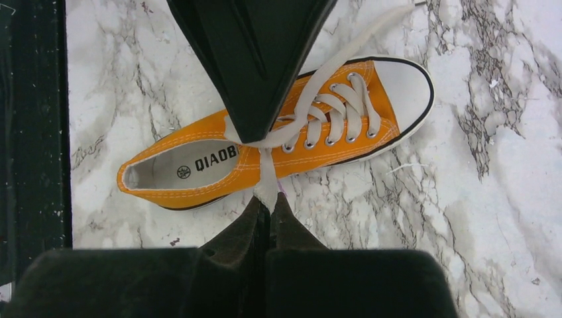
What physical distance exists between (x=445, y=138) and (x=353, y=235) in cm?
12.4

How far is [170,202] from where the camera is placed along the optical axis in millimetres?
206

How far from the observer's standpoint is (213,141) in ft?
0.81

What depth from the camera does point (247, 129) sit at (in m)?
0.14

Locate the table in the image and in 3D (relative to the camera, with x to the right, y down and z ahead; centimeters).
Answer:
[497, 199], at (19.8, 3.5, 26.3)

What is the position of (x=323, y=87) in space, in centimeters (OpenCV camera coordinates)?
(3.2, -5.8, 22.7)

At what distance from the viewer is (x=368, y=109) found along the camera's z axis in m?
0.21

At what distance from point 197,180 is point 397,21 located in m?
0.24

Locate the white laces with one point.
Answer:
(338, 106)

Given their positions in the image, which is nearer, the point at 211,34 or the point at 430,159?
the point at 211,34

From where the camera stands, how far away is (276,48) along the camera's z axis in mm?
121

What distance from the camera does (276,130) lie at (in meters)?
0.18

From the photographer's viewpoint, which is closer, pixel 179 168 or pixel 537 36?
pixel 179 168

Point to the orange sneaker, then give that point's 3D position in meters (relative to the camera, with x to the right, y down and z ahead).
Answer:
(199, 165), at (-0.071, 0.004, 0.243)

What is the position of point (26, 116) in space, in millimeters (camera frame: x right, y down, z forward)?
(-238, -41, 264)

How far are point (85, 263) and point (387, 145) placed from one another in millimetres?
226

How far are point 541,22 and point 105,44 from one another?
41.6cm

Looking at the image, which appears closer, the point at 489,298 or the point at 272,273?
the point at 272,273

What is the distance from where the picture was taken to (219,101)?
26.6 centimetres

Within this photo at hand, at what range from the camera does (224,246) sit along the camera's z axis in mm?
78
